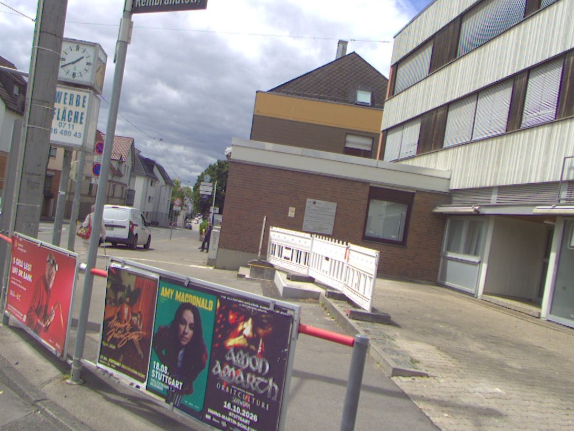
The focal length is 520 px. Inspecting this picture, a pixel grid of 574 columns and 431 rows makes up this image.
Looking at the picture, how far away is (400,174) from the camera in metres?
17.6

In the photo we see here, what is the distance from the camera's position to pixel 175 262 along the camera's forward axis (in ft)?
60.1

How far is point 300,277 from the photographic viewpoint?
495 inches

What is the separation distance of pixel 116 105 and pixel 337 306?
6.46 m

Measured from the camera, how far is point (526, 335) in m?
9.74

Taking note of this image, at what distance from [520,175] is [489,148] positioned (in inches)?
75.4

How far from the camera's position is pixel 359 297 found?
9477 mm

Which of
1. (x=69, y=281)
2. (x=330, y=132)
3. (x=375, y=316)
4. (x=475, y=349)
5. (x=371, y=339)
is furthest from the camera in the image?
(x=330, y=132)

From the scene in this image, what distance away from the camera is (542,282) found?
1510cm

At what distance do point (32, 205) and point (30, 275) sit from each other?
5.48 feet

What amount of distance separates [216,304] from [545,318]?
7.78 metres

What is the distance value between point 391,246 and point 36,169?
12.9 meters

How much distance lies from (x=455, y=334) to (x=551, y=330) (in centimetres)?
341

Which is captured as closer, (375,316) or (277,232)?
(375,316)

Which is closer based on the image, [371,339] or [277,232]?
[371,339]

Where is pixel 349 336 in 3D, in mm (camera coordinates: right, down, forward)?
(933, 1788, 8043)

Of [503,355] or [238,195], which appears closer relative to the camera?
[503,355]

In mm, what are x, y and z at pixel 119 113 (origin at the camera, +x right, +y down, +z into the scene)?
(-1448, -847, 4379)

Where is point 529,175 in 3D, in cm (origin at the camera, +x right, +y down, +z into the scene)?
(600, -95, 1368)

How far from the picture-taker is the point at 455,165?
57.6 feet

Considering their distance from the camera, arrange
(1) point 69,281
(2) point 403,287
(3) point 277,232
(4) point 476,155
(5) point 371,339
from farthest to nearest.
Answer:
(4) point 476,155
(2) point 403,287
(3) point 277,232
(5) point 371,339
(1) point 69,281

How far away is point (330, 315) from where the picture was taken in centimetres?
978

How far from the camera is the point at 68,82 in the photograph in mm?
11800
